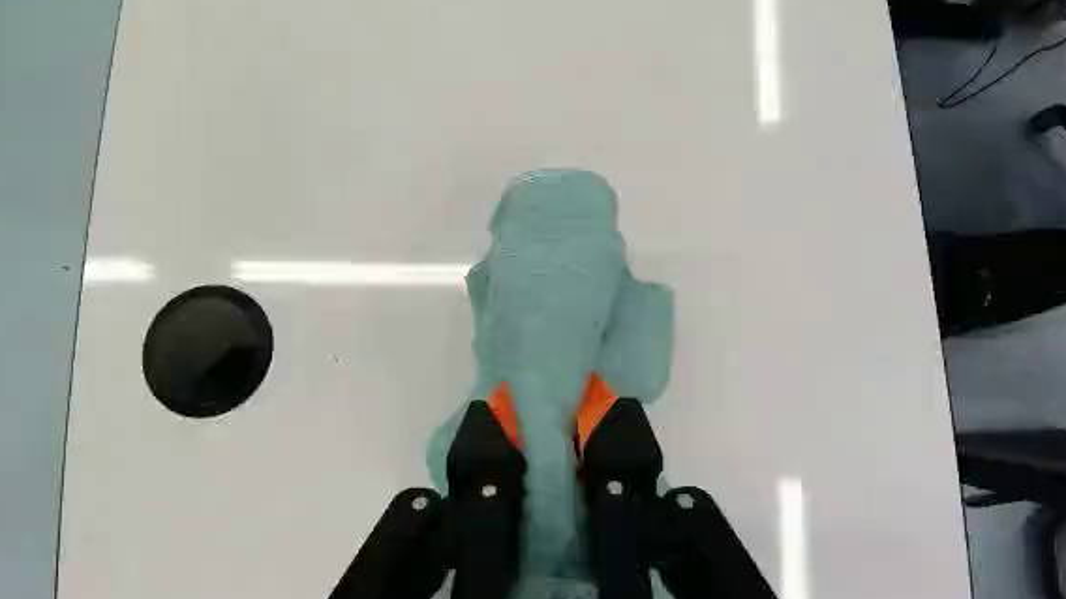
Does moving the black round inset to the image centre require decreasing its x-coordinate?
=> no
Should the camera swing left or right to bring the black round inset toward the centre of the view?
=> left
